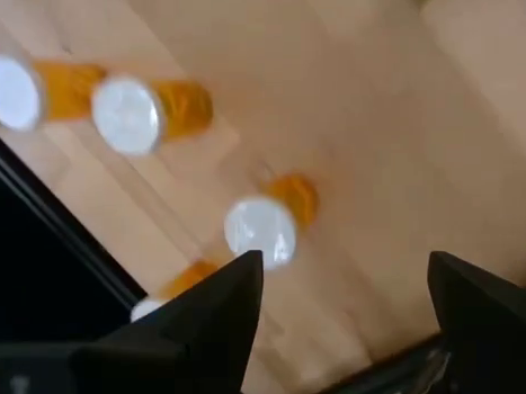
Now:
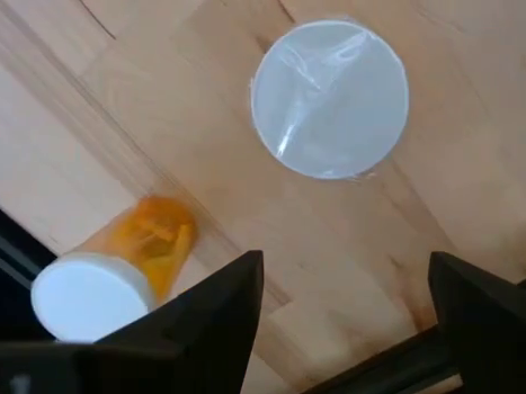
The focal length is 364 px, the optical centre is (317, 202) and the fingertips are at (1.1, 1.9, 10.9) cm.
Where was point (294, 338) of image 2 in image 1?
[289, 359]
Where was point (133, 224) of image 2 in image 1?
[189, 278]
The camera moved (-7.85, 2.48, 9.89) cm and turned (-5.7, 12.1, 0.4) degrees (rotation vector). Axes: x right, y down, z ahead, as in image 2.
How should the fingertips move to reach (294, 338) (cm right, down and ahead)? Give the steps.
Same point in image 1: (289, 359)
Lens distortion: small
Without the rotation = (289, 359) rotated by (5.7, -12.1, -0.4) degrees = (213, 323)
Disparity in x = 213 - 294 = -81 px
Pixels from centre = 213 - 317 = -104 px
Depth = (focal length * move right - pixels from centre * move ahead) / disparity = (364 * (-7.85) - (-104) * 9.89) / (-81) = (-2857.4 - (-1028.56)) / (-81) = -1828.84 / (-81) = 22.6 cm
Right of the camera = (x - centre x) * depth / focal length = (294 - 317) * 22.6 / 364 = -1.4 cm
Down from the camera = (y - centre y) * depth / focal length = (338 - 202) * 22.6 / 364 = 8.4 cm
From the fingertips = (right, down, depth) - fingertips = (-1.4, 8.4, 22.6) - (1.1, 1.9, 10.9) = (-2.5, 6.5, 11.7) cm
Would closing now pinch that exact spot? no
